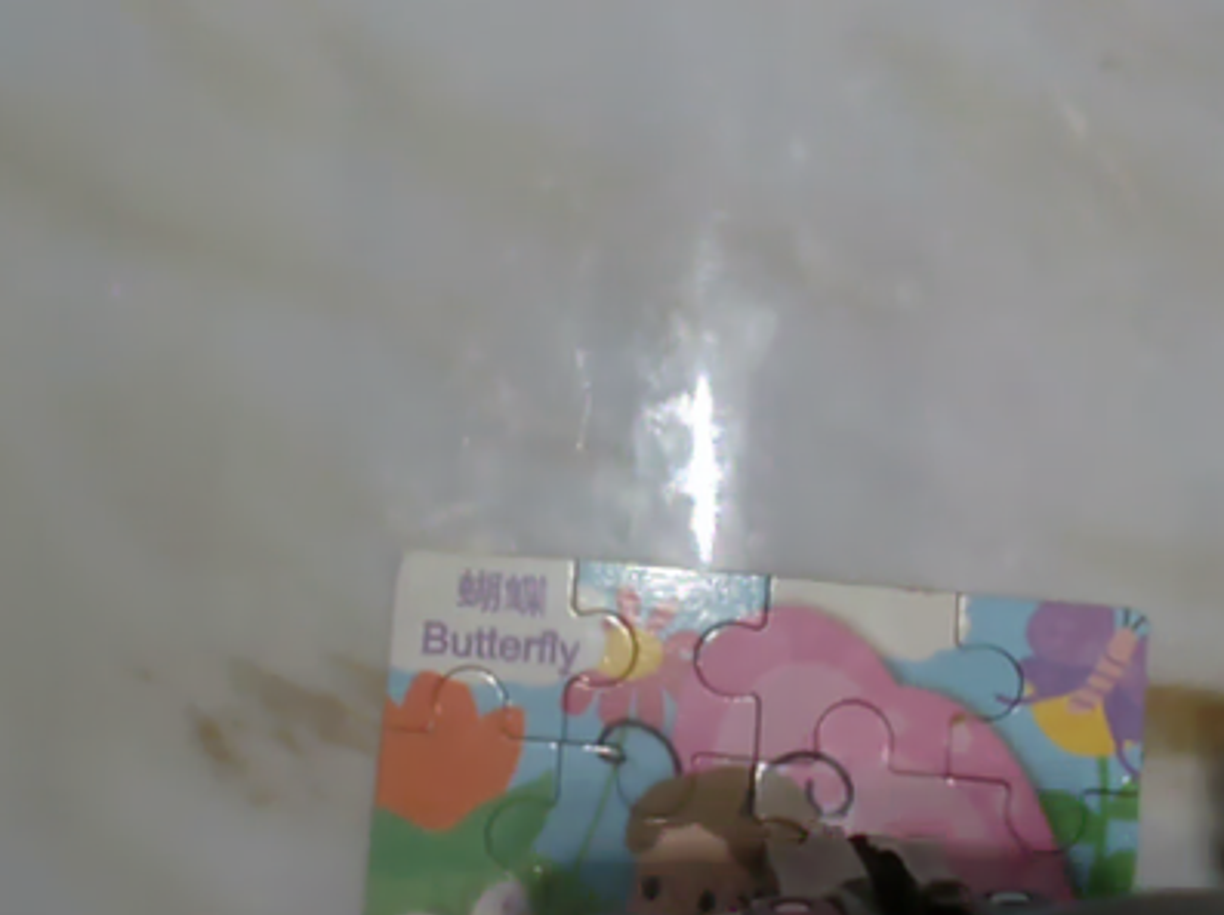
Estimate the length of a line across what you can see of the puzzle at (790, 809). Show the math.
True span ≈ 12.0 cm
Edge pixels: (379, 787), (1136, 829)
Span in the image = √((1136 − 379)² + (829 − 787)²) = 758 px
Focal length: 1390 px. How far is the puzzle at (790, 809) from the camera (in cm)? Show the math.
Depth = focal length × true span ÷ span in the image = 1390 × 12.0 ÷ 758 = 22.0 cm
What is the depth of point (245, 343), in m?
0.232
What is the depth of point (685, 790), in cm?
22.2
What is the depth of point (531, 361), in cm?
23.1
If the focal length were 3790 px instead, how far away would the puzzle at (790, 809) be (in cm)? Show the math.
Depth = focal length × true span ÷ span in the image = 3790 × 12.0 ÷ 758 = 60.0 cm
